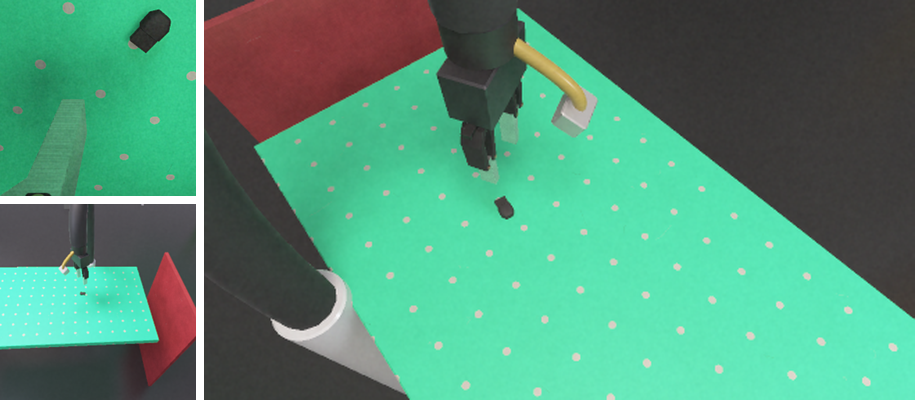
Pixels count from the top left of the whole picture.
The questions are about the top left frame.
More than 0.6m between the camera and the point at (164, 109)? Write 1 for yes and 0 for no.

0

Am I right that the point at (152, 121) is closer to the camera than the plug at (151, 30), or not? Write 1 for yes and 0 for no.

0

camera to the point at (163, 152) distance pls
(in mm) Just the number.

303

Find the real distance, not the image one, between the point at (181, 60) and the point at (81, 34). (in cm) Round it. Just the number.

9

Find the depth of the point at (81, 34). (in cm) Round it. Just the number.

24

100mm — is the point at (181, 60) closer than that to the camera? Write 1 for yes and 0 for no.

0

